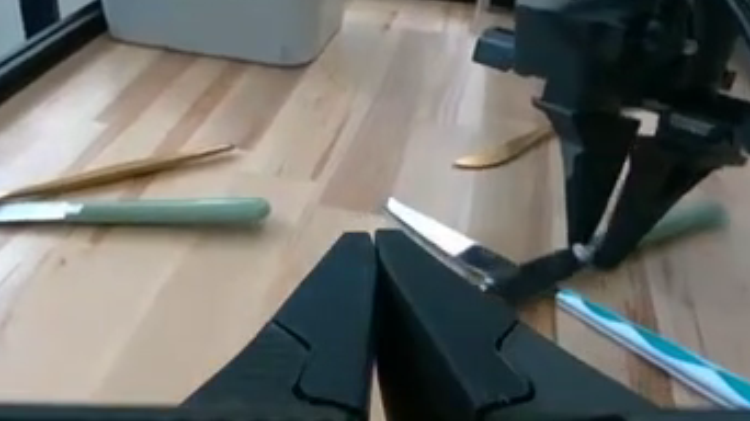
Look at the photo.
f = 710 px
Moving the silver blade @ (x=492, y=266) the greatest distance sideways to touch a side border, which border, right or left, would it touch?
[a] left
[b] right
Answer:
[a] left
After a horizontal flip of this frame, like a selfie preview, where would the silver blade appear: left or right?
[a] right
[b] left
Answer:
[b] left
